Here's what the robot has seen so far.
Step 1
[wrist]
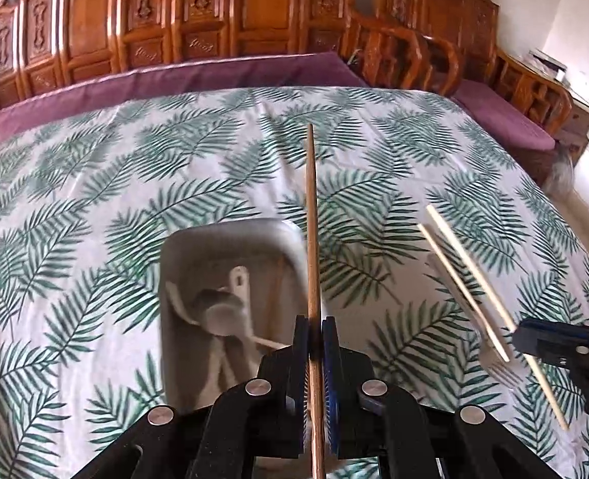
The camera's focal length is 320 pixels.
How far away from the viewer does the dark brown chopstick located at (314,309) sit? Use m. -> 0.128
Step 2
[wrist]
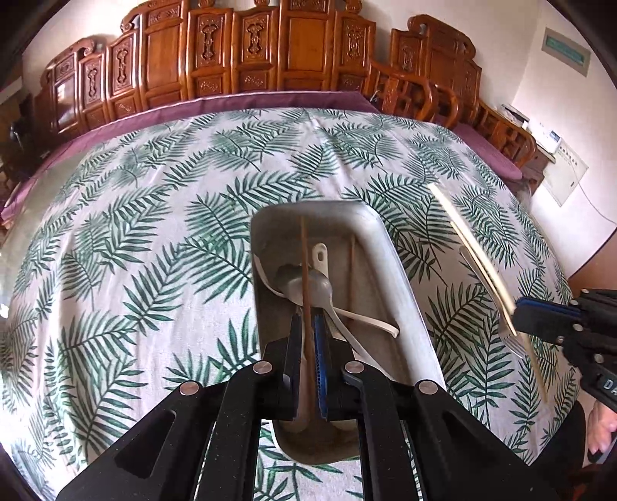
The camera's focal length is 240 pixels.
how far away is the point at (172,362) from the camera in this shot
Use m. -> 0.172
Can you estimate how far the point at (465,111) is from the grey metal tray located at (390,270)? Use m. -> 1.617
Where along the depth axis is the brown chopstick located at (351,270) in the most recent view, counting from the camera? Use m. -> 0.242
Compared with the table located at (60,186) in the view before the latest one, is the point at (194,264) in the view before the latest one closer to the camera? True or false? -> True
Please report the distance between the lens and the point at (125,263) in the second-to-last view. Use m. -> 0.299
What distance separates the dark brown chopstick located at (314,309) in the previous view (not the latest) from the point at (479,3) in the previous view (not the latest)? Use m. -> 1.720
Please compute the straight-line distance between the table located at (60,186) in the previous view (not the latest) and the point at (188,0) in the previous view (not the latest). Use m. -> 0.958
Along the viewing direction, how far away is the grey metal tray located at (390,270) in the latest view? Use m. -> 0.205
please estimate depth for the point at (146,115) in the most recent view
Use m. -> 0.737
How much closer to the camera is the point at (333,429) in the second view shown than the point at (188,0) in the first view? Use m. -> 0.723
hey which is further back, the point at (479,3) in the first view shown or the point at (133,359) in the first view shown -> point at (479,3) in the first view shown
